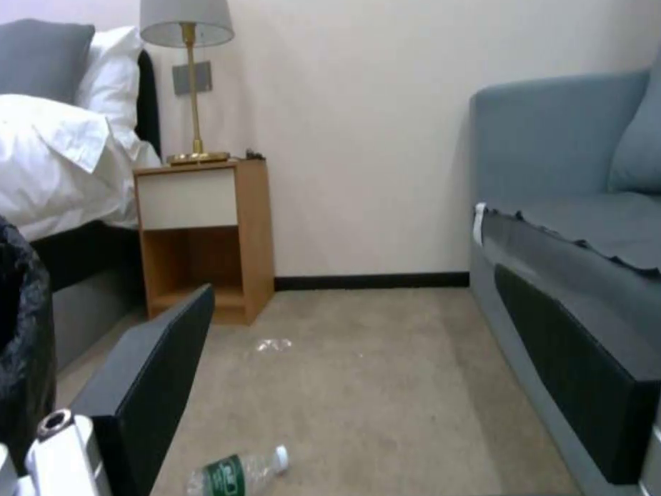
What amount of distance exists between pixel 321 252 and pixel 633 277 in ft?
3.810

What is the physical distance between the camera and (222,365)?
1.017 metres

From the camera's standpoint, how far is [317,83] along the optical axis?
55.54 inches

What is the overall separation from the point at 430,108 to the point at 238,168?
0.748m

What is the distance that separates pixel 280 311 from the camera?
134.9cm

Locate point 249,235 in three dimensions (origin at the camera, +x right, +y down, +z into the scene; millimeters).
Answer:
(-294, -33, 1267)

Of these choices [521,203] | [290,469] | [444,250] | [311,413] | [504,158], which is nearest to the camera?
[290,469]

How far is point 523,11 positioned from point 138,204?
4.823 ft

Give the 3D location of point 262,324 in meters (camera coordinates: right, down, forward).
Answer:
(-0.242, 0.204, 1.253)

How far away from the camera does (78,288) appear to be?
3.606 feet

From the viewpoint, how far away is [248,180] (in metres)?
1.269

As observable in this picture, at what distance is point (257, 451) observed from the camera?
70.4 cm

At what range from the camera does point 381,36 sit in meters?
1.347

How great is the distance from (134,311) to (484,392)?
4.114 feet

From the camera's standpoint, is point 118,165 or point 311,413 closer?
point 311,413

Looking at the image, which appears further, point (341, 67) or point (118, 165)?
point (341, 67)

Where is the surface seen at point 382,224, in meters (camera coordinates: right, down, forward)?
(0.214, -0.073, 1.452)

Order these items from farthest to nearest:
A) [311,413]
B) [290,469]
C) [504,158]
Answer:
[504,158] → [311,413] → [290,469]

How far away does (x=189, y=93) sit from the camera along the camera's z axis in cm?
148.8

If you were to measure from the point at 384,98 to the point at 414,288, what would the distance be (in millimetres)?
590

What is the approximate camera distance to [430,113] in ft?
4.471

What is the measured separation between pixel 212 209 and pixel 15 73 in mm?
734

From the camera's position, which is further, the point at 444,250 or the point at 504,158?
the point at 444,250
